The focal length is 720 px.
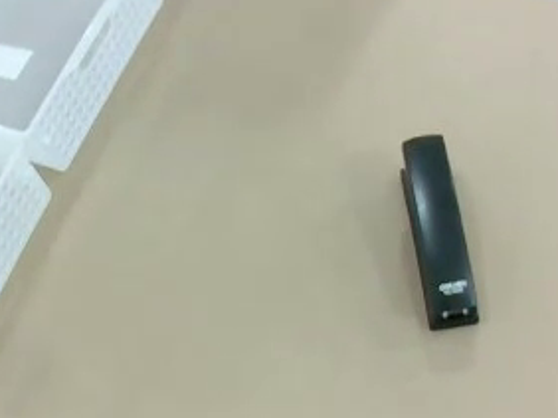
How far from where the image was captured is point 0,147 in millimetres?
529

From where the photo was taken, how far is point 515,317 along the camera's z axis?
448 mm

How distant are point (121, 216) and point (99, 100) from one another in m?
0.11

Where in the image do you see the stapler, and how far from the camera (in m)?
[434, 234], 0.439 m

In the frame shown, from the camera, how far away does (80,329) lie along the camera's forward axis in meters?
0.51

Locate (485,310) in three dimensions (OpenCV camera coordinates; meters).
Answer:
(0.136, 0.064, 0.455)

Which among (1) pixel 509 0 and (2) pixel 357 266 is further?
(1) pixel 509 0

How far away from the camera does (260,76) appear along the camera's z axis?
0.58 meters

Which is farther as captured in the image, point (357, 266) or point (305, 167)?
point (305, 167)

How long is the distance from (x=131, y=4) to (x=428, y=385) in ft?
1.27

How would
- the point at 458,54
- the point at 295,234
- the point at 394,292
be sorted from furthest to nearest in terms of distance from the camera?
the point at 458,54 → the point at 295,234 → the point at 394,292

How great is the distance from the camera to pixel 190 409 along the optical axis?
46.4 centimetres

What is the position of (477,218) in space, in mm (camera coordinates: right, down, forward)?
(138, 6, 485)

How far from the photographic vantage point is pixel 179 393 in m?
0.47

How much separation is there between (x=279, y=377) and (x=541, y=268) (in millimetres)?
189

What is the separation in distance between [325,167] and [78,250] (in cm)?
19.9

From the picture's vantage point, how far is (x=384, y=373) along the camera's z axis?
1.476 feet

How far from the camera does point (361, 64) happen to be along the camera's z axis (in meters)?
0.56
